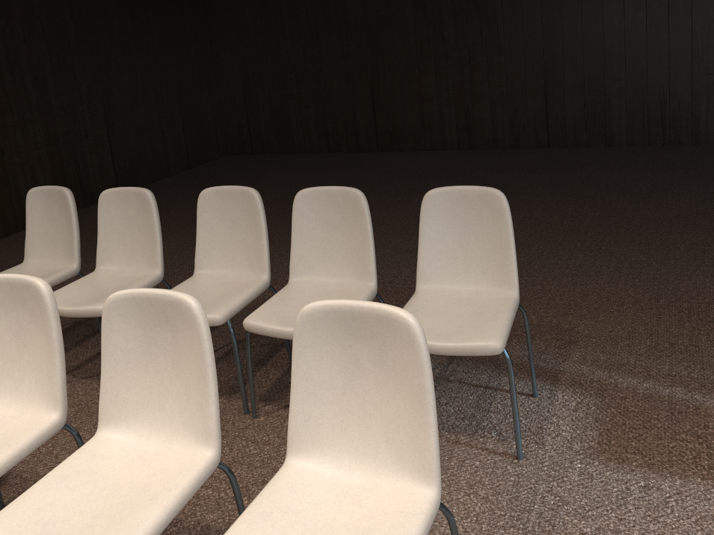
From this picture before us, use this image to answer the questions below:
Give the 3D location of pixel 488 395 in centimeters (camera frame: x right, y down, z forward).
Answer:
(56, 54, 290)

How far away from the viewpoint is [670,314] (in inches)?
133

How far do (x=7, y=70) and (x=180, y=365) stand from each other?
212 inches

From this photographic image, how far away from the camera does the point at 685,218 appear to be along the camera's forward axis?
4.70m

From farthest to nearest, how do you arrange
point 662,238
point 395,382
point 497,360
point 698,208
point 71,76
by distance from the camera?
point 71,76 → point 698,208 → point 662,238 → point 497,360 → point 395,382

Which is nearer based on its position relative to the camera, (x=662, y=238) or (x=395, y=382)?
(x=395, y=382)

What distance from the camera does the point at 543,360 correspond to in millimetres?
3115

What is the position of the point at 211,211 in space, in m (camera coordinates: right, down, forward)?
(-0.72, -0.28, 3.25)

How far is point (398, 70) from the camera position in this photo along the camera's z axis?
781 centimetres

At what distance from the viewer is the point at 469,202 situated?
8.88 feet

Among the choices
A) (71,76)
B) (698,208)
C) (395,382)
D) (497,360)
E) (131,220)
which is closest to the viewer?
(395,382)

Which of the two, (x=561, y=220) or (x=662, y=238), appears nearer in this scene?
(x=662, y=238)

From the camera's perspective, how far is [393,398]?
174cm

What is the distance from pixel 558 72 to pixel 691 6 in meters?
1.47

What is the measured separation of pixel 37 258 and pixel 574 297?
9.98 ft

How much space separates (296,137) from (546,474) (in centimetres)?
695

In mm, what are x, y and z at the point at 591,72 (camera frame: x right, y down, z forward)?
(2582, -2122, 6936)

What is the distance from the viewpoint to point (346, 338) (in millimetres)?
1763

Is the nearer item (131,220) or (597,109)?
(131,220)

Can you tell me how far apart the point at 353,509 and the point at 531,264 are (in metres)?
2.82

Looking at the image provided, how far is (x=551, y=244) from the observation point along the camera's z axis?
14.8 ft

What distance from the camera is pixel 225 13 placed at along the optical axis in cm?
848

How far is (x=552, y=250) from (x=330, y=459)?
2.98 metres
